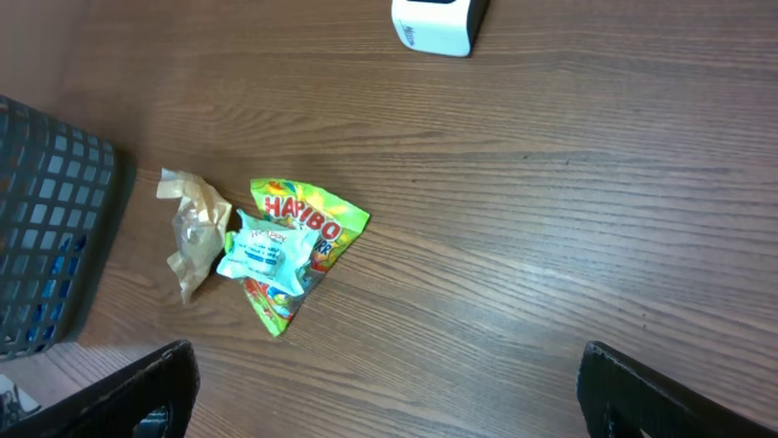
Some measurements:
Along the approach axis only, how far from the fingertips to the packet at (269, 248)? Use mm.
291
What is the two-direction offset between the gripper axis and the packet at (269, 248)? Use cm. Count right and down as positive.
[-12, 13]
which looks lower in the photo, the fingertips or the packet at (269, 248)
the fingertips
